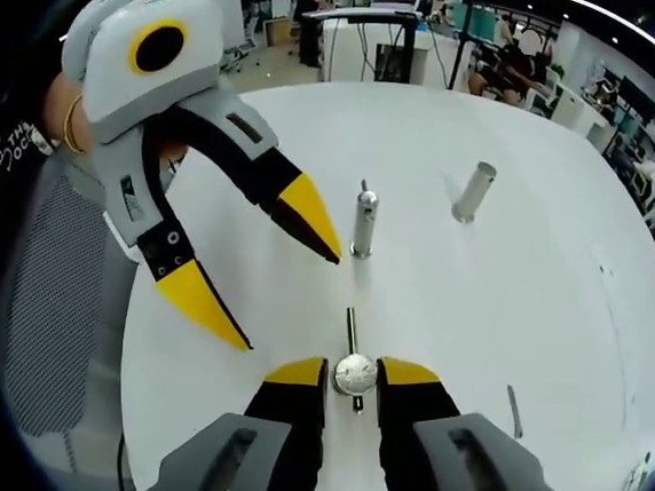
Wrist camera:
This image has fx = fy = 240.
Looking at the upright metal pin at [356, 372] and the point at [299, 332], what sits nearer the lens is the upright metal pin at [356, 372].
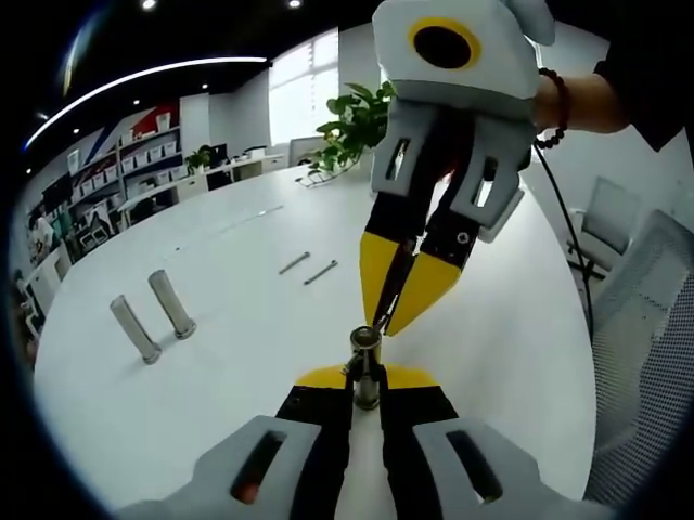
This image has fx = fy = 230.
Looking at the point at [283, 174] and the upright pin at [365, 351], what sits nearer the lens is the upright pin at [365, 351].
